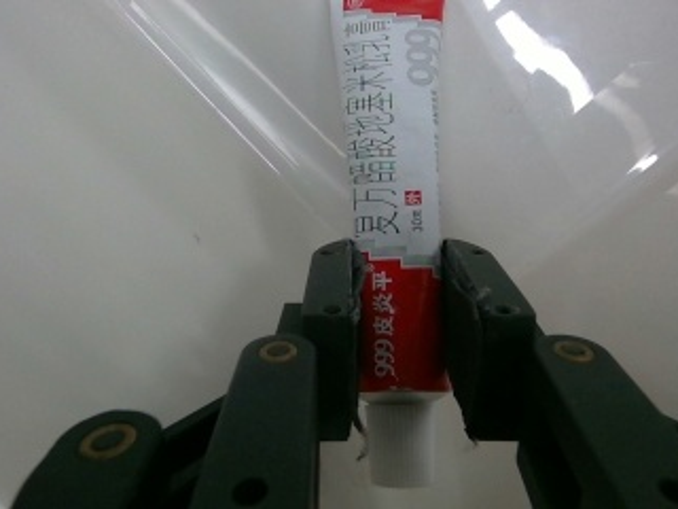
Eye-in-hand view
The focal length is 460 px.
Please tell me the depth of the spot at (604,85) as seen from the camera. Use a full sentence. The distance between the lens and the spot at (604,85) is 13.7 cm.
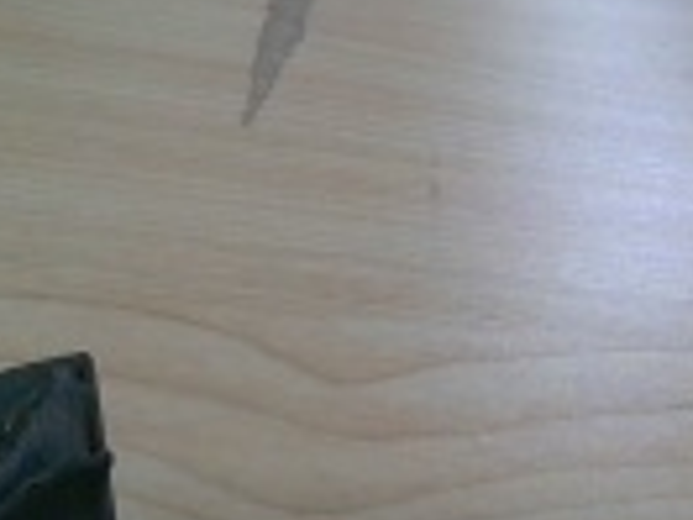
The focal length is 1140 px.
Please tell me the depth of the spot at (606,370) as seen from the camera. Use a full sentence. The distance between the lens and the spot at (606,370) is 17.4 cm.
